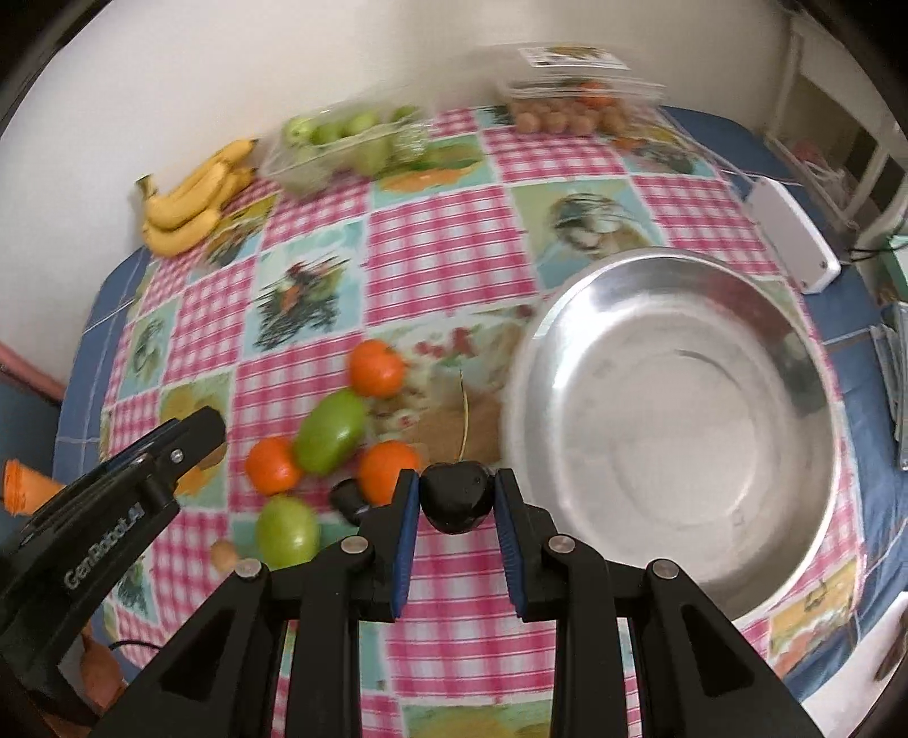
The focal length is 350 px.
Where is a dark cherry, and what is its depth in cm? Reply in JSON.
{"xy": [456, 496], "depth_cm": 10.9}
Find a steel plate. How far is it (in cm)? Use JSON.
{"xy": [669, 408], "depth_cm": 18.2}
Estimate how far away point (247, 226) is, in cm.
32.3
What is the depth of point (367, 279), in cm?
25.3
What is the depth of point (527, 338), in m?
0.178
